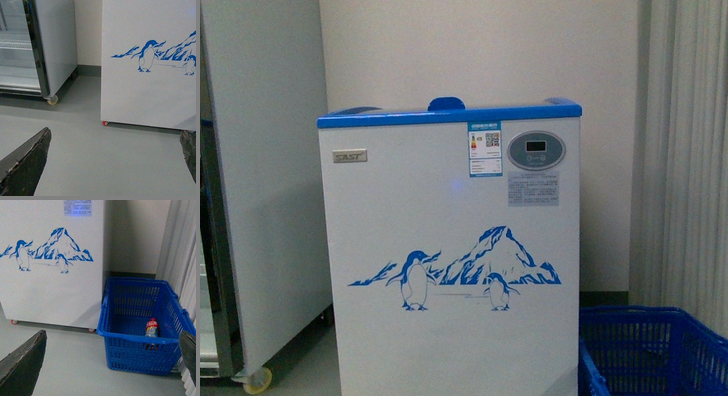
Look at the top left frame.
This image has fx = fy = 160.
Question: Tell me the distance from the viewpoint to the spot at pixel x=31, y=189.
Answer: The spot at pixel x=31, y=189 sits about 8.0 centimeters away.

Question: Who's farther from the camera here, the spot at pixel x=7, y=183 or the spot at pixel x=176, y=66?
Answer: The spot at pixel x=176, y=66 is deeper.

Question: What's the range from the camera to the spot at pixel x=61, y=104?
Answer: 114.6 centimeters or so.

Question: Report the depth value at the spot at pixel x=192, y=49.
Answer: Roughly 57.1 centimeters.

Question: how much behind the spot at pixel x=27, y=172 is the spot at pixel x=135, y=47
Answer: Estimated 53.1 centimeters.

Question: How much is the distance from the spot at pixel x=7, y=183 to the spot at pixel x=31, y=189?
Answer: I'd say 2.2 centimeters.

